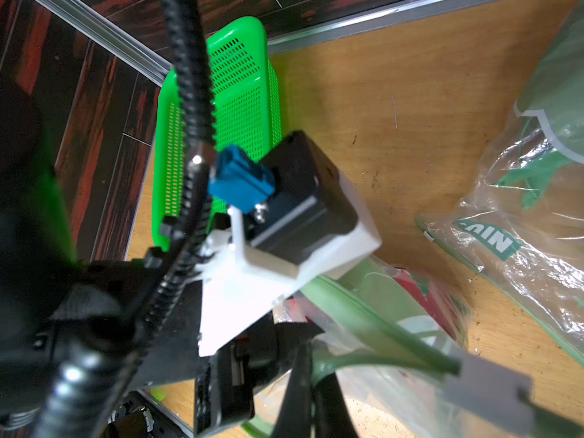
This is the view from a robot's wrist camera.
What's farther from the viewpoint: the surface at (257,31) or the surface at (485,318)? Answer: surface at (257,31)
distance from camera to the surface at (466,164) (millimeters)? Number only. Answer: 305
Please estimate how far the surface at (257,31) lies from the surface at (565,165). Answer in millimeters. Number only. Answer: 433
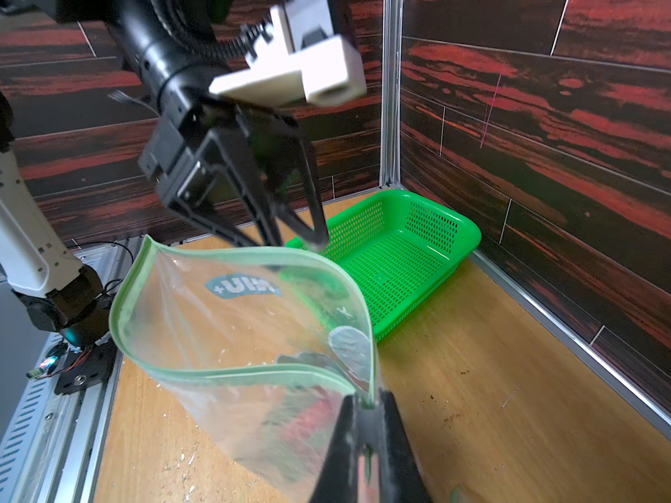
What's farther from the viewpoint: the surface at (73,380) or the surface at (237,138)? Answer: surface at (73,380)
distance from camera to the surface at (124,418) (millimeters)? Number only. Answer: 455
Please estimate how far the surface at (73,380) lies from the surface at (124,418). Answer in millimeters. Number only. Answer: 125
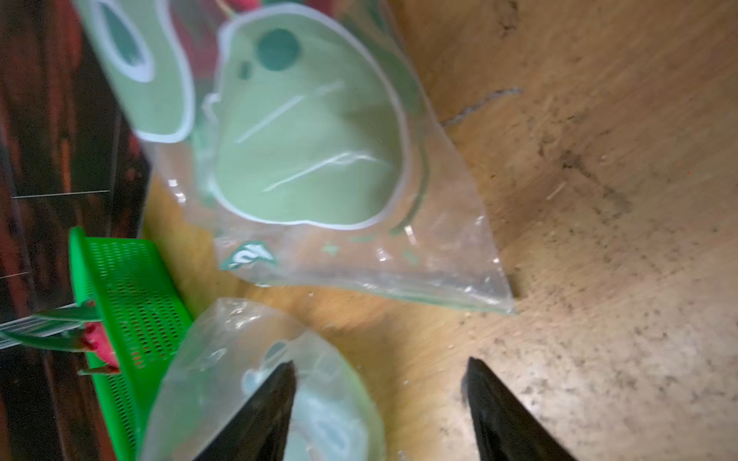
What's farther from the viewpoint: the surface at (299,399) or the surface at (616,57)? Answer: surface at (299,399)
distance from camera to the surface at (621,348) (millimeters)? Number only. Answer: 116
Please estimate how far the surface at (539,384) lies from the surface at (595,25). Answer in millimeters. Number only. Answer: 160
